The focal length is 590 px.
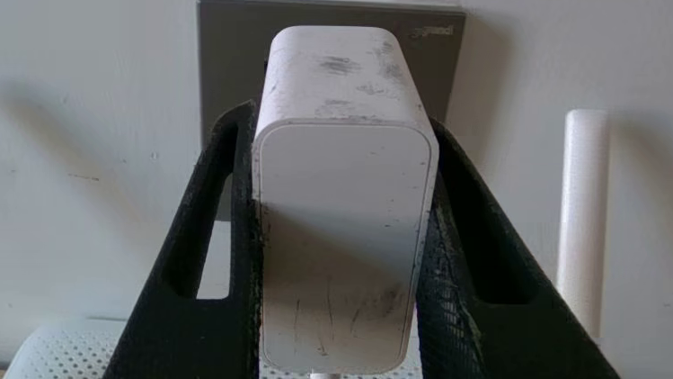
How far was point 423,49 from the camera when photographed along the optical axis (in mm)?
188

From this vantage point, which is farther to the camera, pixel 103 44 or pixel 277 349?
pixel 103 44

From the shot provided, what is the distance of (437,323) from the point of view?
96 millimetres

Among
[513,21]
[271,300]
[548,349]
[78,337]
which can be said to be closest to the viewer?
[548,349]

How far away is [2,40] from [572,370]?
0.20 m

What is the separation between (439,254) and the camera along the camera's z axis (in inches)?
3.77

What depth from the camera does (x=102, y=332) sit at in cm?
25.3

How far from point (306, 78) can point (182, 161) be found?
0.423ft

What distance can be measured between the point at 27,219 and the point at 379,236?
0.19 metres

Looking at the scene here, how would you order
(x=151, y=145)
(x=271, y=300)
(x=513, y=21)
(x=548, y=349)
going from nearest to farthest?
(x=548, y=349) < (x=271, y=300) < (x=513, y=21) < (x=151, y=145)

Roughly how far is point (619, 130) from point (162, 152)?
0.537ft

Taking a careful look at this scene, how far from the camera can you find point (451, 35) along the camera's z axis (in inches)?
7.32

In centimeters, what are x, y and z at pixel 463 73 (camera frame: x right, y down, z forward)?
(4.2, -3.9, 19.9)

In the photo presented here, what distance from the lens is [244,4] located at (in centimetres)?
17.8

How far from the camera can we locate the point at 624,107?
208 mm

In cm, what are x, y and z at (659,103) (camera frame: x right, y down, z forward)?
(10.9, -3.0, 20.8)

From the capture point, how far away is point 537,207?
0.23m

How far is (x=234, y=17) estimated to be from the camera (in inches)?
7.08

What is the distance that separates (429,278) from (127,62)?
14.2 cm

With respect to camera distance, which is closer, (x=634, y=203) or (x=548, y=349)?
(x=548, y=349)

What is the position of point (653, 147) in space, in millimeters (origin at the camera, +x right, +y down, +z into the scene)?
(111, -15, 217)

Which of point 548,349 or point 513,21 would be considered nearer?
point 548,349

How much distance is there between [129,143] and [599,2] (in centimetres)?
16.7
